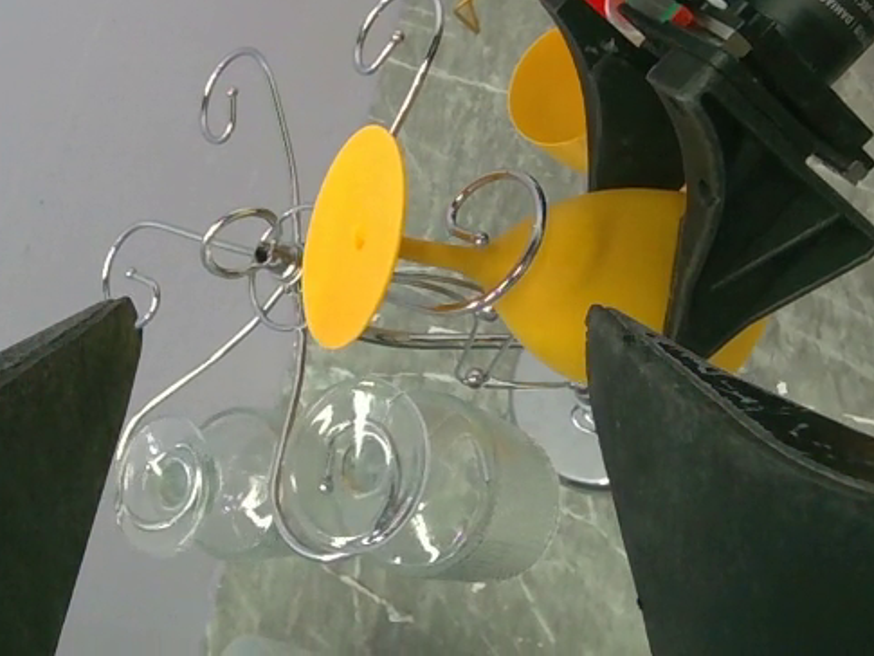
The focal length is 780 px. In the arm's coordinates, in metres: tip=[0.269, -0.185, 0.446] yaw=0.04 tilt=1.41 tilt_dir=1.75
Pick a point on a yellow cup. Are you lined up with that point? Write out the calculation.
Yellow cup: at (546, 114)
Where the gripper would land if lowered straight down: (844, 526)
Error right in the image ≈ -0.096 m
Error up in the image ≈ 0.252 m
Image right, in the arm's axes = (cos(yaw), sin(yaw)) = (cos(0.04), sin(0.04)) = (0.999, 0.040)
Image up, in the arm's axes = (-sin(yaw), cos(yaw)) = (-0.040, 0.999)
Move = error right × image right + error up × image up = -0.096 × (0.999, 0.040) + 0.252 × (-0.040, 0.999) = (-0.106, 0.248) m
Goal = tip + move = (0.269, -0.185) + (-0.106, 0.248) = (0.163, 0.063) m
Length of the move = √((-0.106)² + 0.248²) = 0.270 m
Lined up (within 0.02 m)? 0.270 ≥ 0.02, so no
